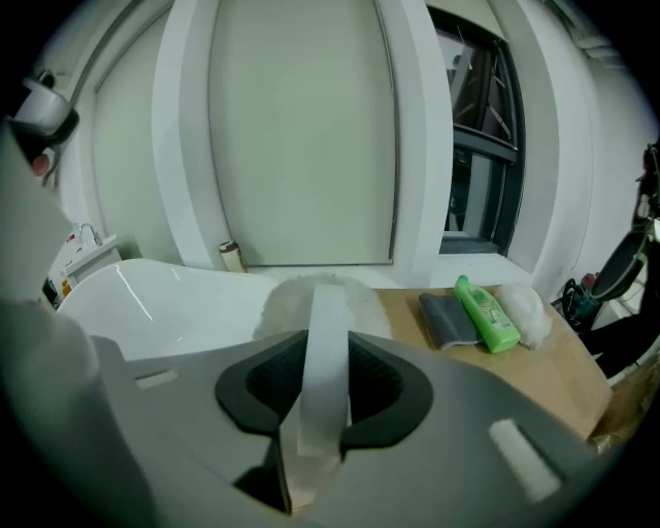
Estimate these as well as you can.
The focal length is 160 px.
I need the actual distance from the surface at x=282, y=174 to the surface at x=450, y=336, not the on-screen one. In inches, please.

28.7 inches

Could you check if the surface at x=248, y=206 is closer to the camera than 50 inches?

Yes

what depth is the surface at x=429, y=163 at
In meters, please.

0.355 meters

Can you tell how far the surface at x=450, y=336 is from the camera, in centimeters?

22.8 centimeters

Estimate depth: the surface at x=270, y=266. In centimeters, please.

78.6 centimeters

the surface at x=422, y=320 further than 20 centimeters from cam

Yes

